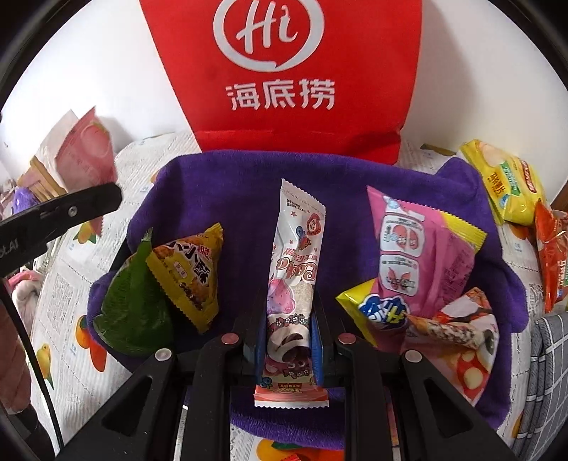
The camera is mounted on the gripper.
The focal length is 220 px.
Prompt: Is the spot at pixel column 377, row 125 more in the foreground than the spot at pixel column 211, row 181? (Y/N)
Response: Y.

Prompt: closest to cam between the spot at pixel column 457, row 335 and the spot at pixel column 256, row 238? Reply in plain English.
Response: Looking at the spot at pixel column 457, row 335 and the spot at pixel column 256, row 238, the camera sits closer to the spot at pixel column 457, row 335.

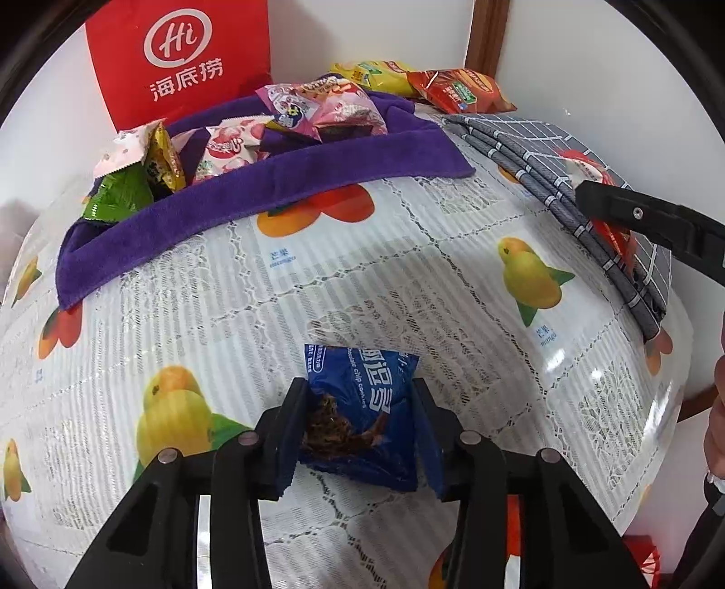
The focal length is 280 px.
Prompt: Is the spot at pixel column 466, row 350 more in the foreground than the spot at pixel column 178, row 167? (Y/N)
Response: Y.

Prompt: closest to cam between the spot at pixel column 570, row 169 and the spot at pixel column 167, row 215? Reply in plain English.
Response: Looking at the spot at pixel column 570, row 169 and the spot at pixel column 167, row 215, the camera sits closer to the spot at pixel column 570, row 169.

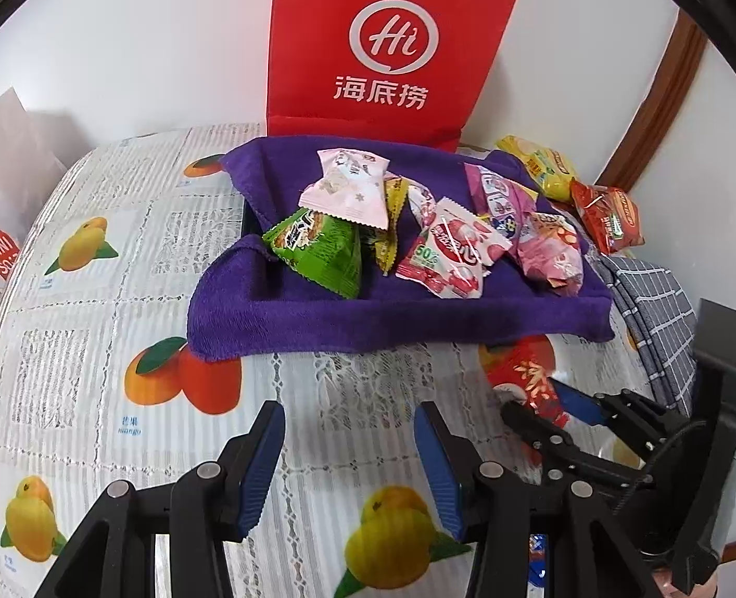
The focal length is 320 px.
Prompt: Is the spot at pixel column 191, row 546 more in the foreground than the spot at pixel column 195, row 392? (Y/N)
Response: Y.

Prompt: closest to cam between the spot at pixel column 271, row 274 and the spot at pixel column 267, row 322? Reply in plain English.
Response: Looking at the spot at pixel column 271, row 274 and the spot at pixel column 267, row 322, the camera sits closer to the spot at pixel column 267, row 322.

